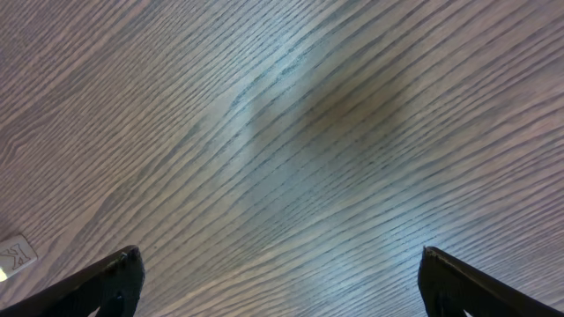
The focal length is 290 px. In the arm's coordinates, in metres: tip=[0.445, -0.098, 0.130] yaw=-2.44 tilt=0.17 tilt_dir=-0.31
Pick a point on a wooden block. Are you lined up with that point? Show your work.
Wooden block: at (18, 255)
Going straight down, the gripper lands at: (296, 154)
Offset right in the picture ≈ -0.262 m
Offset up in the picture ≈ -0.109 m
Picture right, in the arm's axes = (cos(yaw), sin(yaw)) = (cos(-2.44), sin(-2.44)) = (-0.764, -0.645)
Picture up, in the arm's axes = (-sin(yaw), cos(yaw)) = (0.645, -0.764)
Move = offset right × picture right + offset up × picture up = -0.262 × (-0.764, -0.645) + (-0.109) × (0.645, -0.764) = (0.130, 0.252) m
New position = tip + move = (0.445, -0.098) + (0.130, 0.252) = (0.575, 0.154) m
Distance to move = √(0.130² + 0.252²) = 0.284 m
Lined up (within 0.02 m)? 0.284 ≥ 0.02, so no
